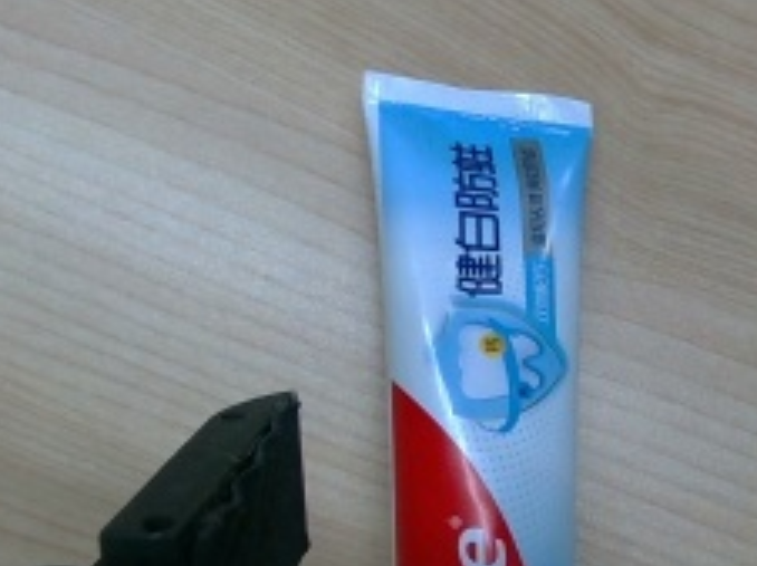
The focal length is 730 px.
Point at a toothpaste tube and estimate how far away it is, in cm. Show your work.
Pixel: (477, 149)
Edge pixels: (393, 433), (574, 433)
Apparent size = 574 − 393 = 181 px
Real size ≈ 4.0 cm
Distance = focal length × real size ÷ apparent size = 730 × 4.0 ÷ 181 = 16.1 cm
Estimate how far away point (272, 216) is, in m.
0.178
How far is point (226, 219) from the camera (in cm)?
17.6
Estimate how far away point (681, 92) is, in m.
0.198
